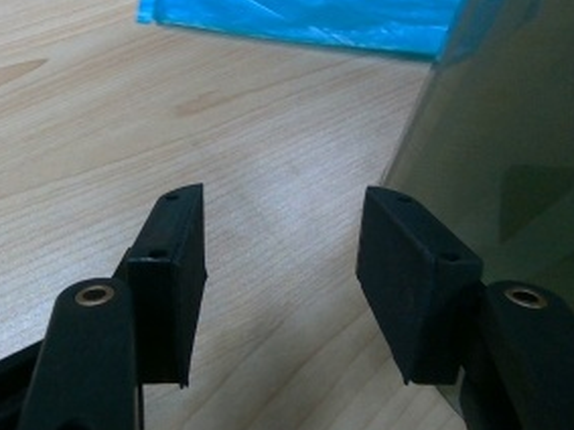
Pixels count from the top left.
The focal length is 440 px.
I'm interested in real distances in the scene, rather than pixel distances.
Checking: how far is point column 305, row 3 from point column 400, row 80? Reply in plain English.
=> Just about 62 mm.
Checking: how far is point column 353, row 319 from point column 380, row 57? Reply in plain English.
=> Just about 127 mm.
Checking: how far is point column 187, row 228 from point column 297, row 374? Reply in plain English.
=> Just about 73 mm.
